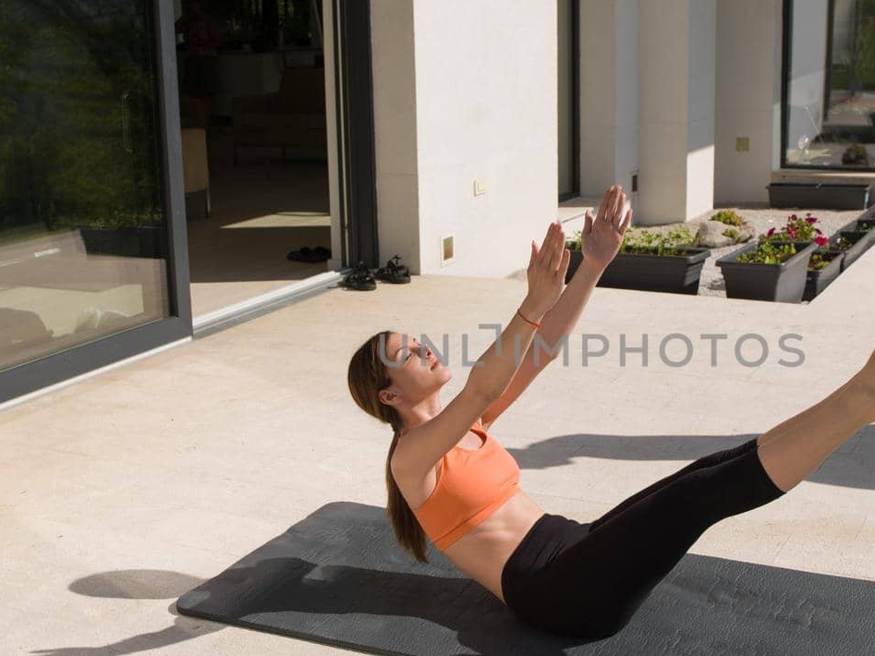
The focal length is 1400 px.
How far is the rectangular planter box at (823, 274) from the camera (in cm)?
818.8
